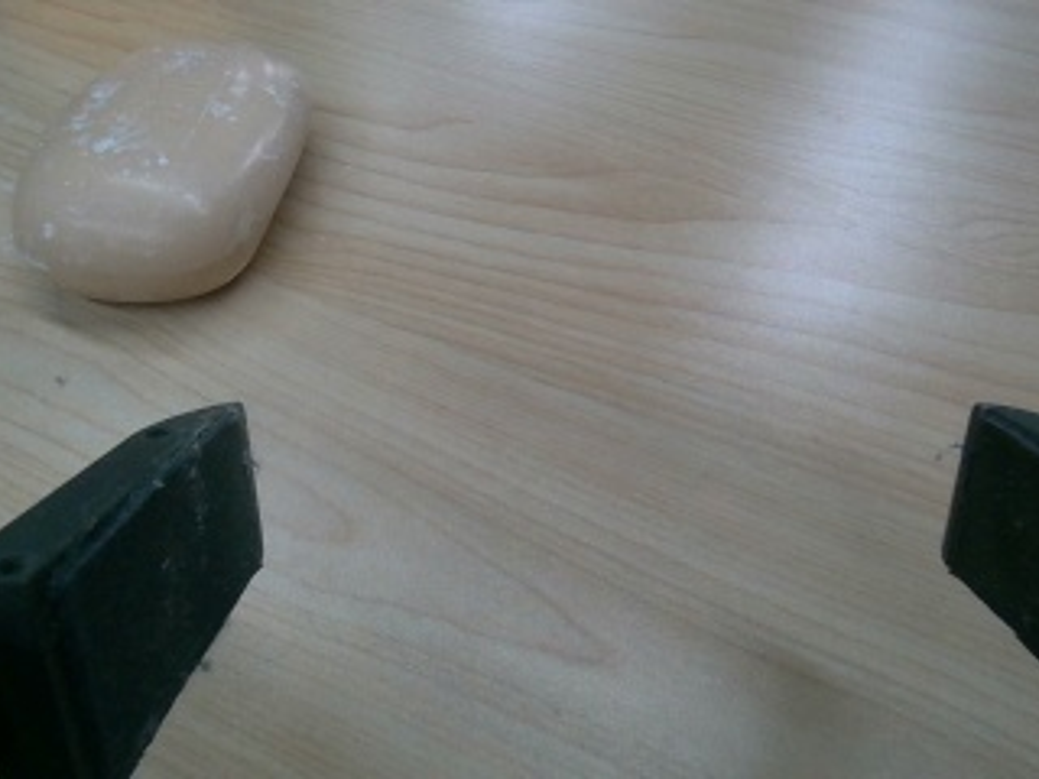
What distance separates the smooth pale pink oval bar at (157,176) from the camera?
Roughly 14.6 centimetres
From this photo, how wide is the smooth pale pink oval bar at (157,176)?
Roughly 5.0 centimetres
